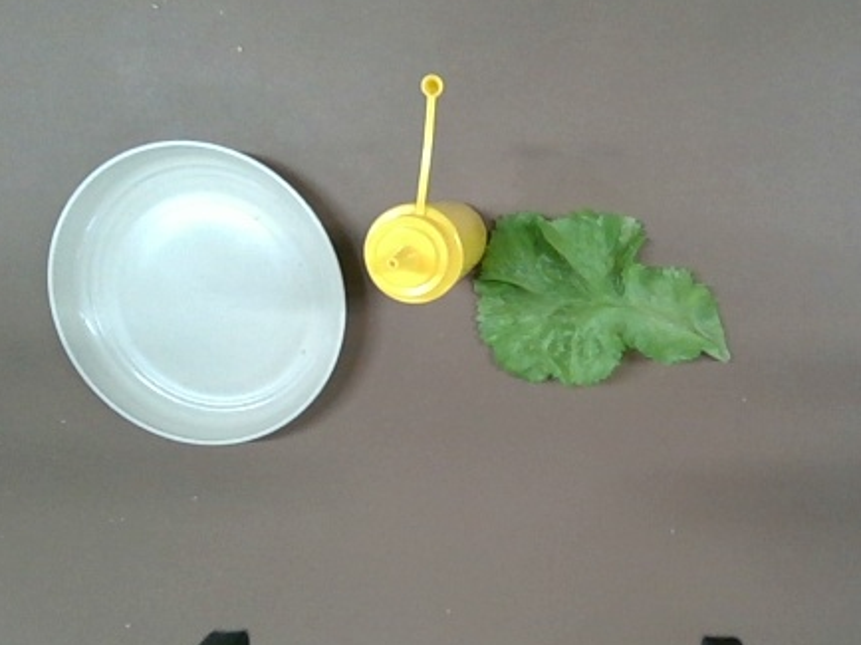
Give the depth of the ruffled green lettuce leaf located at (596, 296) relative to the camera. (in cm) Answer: It's 49.6 centimeters away.
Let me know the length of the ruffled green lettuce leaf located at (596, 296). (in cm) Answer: It measures roughly 15.2 centimeters.
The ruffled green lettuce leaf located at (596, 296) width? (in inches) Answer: About 4.1 inches.
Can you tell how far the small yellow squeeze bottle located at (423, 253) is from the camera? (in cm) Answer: It's about 35.4 centimeters away.
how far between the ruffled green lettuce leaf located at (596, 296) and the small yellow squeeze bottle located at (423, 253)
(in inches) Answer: roughly 6.6 inches
